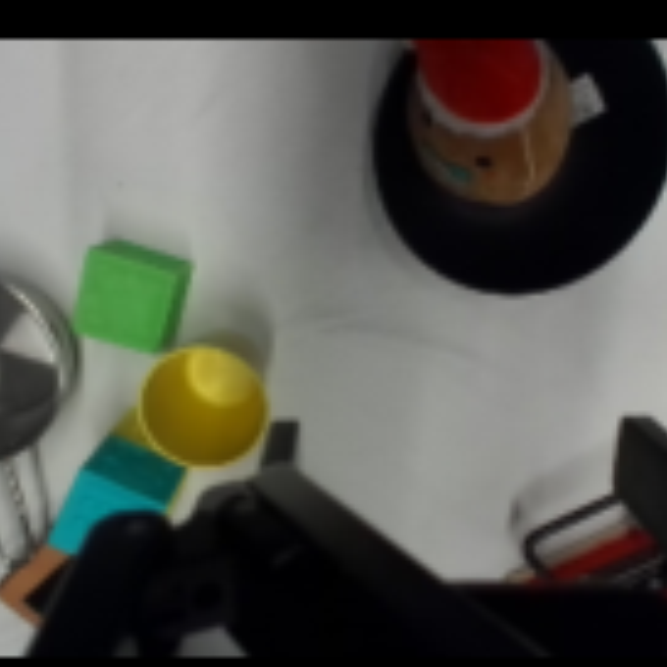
Report the depth value at the point at x=316, y=321. Measure in centimeters. Estimated at 43.8 centimetres.
Length of the straight line joining the point at x=541, y=355 and the point at x=316, y=321? Measure in centimeters. The distance is about 17.2 centimetres.
What depth does the camera see the point at x=193, y=110 at? Measure in centimeters. Approximately 40.7 centimetres.
How far into the scene is the point at x=541, y=355, counting from the camera? Measure in centimeters. About 44.5 centimetres.
